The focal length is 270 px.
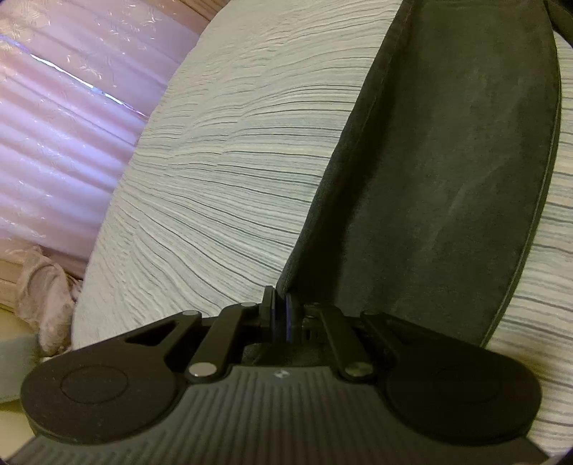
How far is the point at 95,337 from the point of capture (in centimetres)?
58.3

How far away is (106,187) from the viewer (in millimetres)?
1419

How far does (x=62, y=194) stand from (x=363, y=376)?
179.0 centimetres

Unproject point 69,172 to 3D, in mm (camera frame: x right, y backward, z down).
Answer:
(-1292, -1219, -358)

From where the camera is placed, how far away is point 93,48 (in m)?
1.078

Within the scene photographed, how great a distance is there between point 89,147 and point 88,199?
1.076 feet

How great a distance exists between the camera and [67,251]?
1266 millimetres

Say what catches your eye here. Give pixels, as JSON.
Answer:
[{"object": "striped bedspread", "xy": [228, 171]}, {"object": "crumpled pale cloth", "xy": [47, 303]}, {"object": "faint white logo", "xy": [279, 373]}, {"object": "dark garment", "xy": [439, 186]}]

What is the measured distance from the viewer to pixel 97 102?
123.7cm

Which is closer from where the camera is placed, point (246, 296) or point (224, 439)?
point (224, 439)

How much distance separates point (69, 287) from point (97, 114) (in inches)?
41.19

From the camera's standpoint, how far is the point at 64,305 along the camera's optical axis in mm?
928

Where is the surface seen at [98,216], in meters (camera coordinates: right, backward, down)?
(-1.157, -1.409, -0.091)

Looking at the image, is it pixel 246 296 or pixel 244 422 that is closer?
pixel 244 422

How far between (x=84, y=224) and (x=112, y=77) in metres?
0.971

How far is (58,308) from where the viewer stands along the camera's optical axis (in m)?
0.895

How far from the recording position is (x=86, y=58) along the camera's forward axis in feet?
3.520
